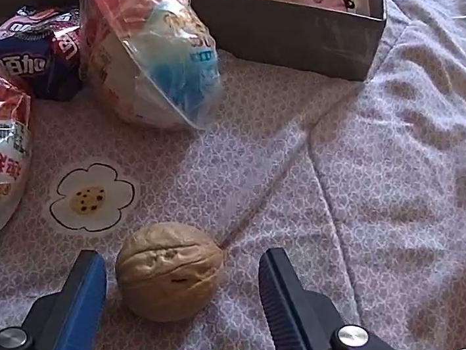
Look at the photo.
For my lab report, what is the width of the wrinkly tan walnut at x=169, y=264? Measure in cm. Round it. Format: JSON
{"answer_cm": 3}
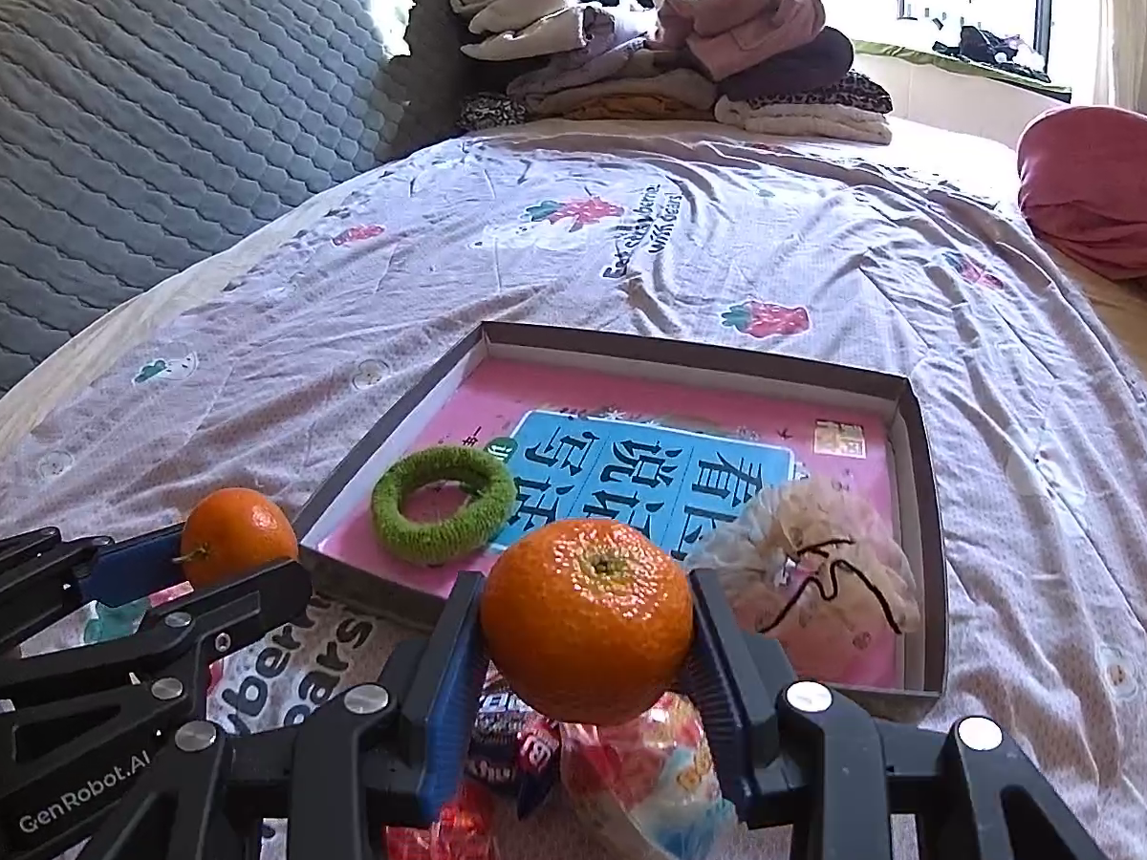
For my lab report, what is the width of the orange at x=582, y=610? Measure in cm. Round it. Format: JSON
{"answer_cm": 4}
